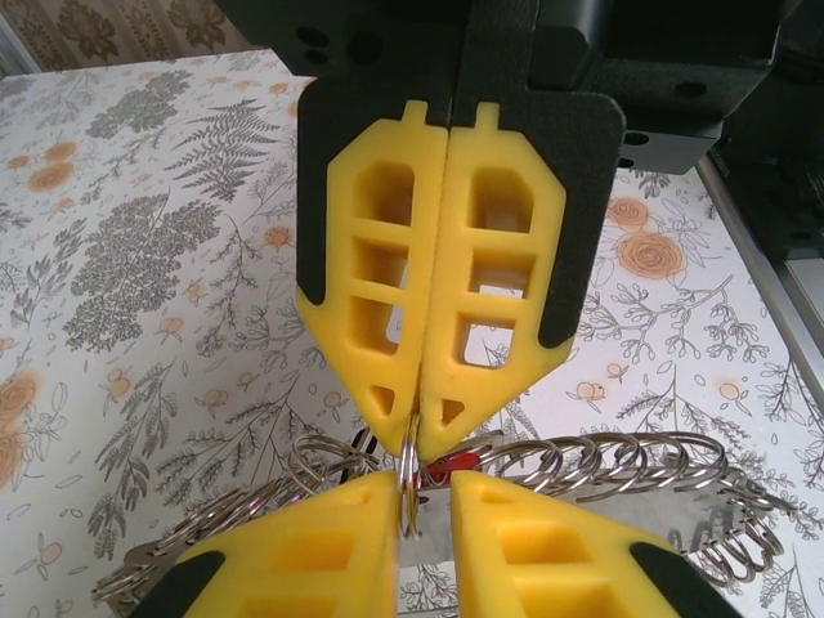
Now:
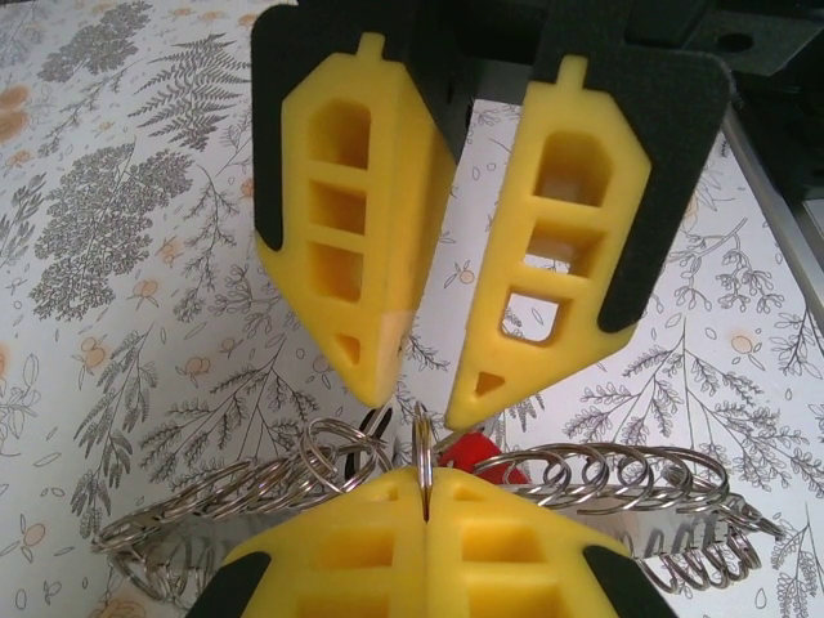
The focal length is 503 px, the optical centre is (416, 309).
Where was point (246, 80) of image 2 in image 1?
[275, 140]
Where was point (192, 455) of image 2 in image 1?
[206, 481]
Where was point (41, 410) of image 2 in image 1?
[67, 434]
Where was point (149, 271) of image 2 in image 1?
[176, 309]
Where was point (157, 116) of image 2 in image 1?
[191, 170]
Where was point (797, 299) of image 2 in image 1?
[781, 350]
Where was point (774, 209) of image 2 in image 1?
[759, 267]
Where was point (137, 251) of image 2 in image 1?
[165, 291]
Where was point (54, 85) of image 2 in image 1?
[100, 141]
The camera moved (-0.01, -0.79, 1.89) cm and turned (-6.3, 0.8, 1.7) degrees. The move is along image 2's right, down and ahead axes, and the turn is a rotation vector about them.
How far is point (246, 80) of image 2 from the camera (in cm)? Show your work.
In image 1: (275, 140)
Lens distortion: small
Corrected for the turn = (275, 140) rotated by (6.3, -0.8, -1.7) degrees = (255, 80)
Disparity in x = 255 − 246 = 9 px, too small to triangulate
Estimated depth ≈ 39.9 cm
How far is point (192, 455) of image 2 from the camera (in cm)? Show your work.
In image 1: (206, 481)
Lens distortion: small
Corrected for the turn = (206, 481) rotated by (6.3, -0.8, -1.7) degrees = (209, 428)
Disparity in y = 428 − 455 = -27 px
Pixels from centre = 428 − 309 = 119 px
Depth = (focal length × move down − pixels from centre × move ahead) / disparity = (503 × (-0.79) − 119 × 1.89) / (-27) = (-397.37 − 224.91) / (-27) = -622.28 / (-27) = 23.0 cm
